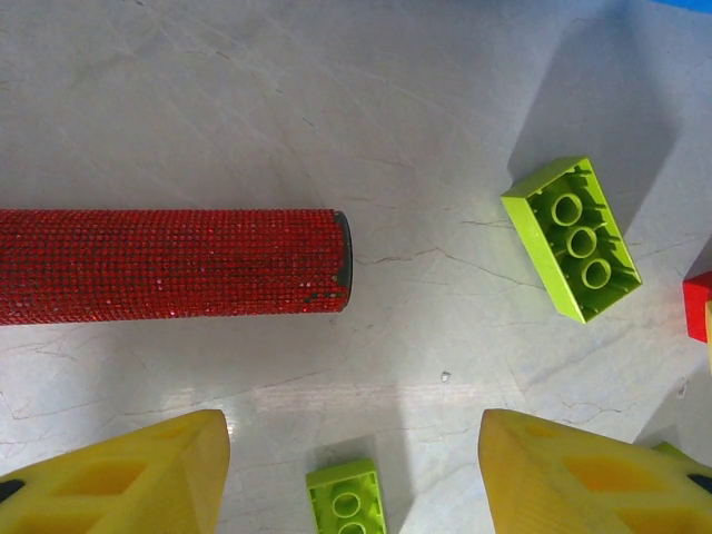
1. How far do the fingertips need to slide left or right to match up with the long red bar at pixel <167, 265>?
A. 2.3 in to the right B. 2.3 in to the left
B
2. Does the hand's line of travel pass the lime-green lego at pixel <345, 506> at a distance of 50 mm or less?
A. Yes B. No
B
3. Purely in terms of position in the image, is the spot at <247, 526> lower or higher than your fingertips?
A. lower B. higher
A
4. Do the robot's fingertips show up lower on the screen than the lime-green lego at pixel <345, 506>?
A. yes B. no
B
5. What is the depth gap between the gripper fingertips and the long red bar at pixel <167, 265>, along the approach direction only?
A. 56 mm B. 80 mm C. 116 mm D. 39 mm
A
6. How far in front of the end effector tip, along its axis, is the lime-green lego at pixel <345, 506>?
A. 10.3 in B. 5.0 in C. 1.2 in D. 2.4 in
D
